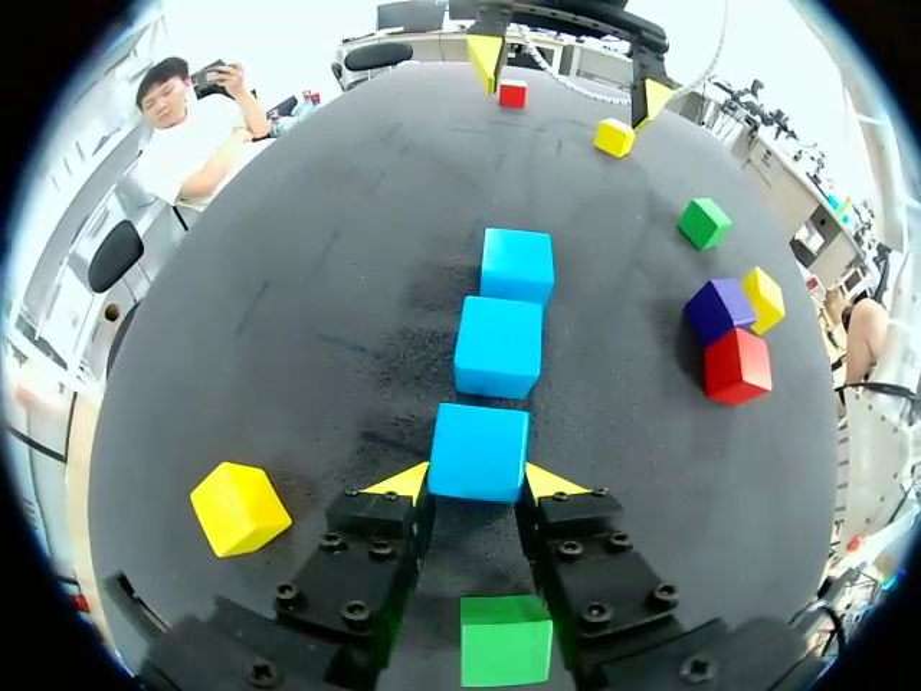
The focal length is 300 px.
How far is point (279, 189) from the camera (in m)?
0.198
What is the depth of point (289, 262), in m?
0.160
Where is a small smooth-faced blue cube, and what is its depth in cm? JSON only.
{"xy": [515, 272], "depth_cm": 12.0}
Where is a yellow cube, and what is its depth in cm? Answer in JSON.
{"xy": [238, 507], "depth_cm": 7.5}
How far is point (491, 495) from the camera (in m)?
0.086
